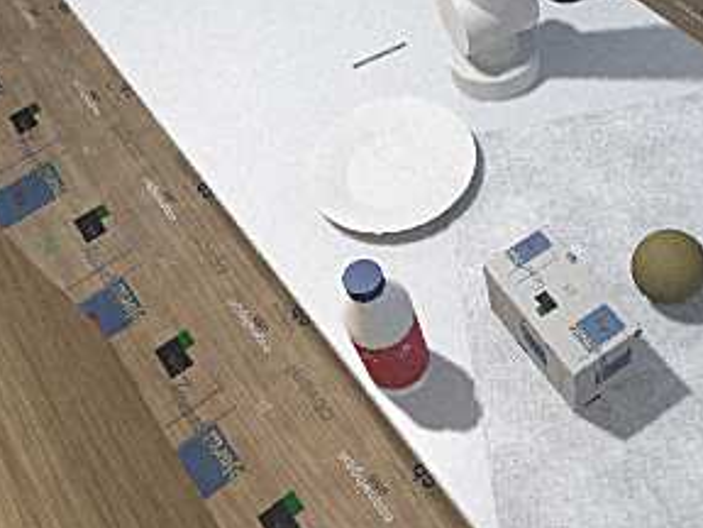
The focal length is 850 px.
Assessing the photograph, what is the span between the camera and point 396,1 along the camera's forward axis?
1.024 meters

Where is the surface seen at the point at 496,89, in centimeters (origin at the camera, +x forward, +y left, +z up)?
(88.7, -15.5, 18.6)

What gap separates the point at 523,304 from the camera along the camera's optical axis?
0.678 meters

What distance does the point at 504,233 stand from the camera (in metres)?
0.811

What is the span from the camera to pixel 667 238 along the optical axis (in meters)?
0.692

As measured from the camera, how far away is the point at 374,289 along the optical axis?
0.629 m

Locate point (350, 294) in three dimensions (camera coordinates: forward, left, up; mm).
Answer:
(637, -1, -22)

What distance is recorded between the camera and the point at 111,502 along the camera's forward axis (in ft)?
3.174

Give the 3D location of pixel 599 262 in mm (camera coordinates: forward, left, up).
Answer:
(770, -231, 1)

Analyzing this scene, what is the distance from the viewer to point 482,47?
860 mm

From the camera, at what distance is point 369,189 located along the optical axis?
87.2 cm

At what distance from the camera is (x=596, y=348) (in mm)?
642
